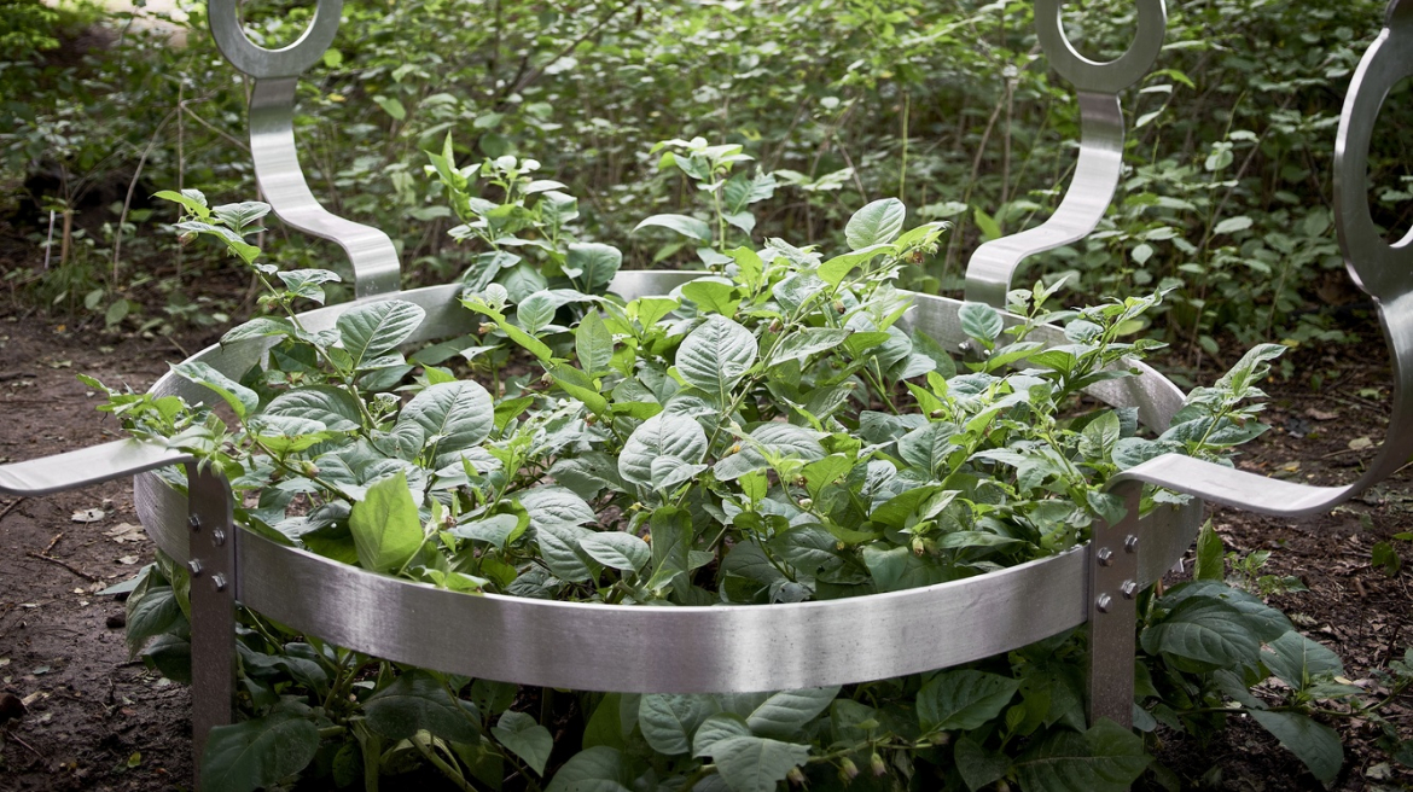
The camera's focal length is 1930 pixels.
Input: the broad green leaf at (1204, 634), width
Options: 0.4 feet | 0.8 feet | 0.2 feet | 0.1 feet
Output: 0.2 feet
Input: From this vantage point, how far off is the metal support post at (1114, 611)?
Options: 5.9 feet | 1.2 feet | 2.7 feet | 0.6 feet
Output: 5.9 feet
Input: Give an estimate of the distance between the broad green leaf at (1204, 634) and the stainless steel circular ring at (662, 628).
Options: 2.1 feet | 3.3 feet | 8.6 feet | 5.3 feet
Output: 2.1 feet
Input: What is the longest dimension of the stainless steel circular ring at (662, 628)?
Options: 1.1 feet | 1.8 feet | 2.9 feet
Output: 2.9 feet
